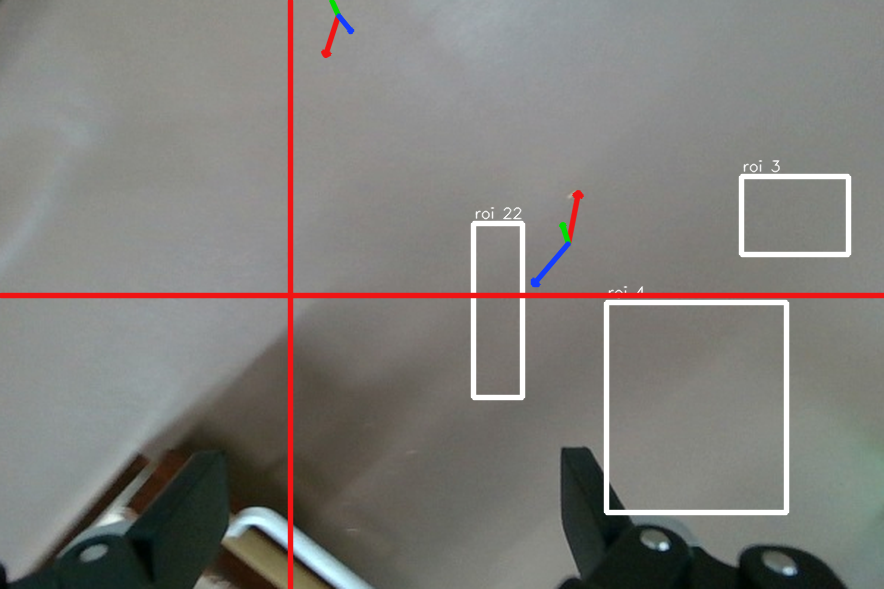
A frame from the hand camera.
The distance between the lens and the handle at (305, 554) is 17.9 in.
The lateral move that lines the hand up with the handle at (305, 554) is 3.5 in left.
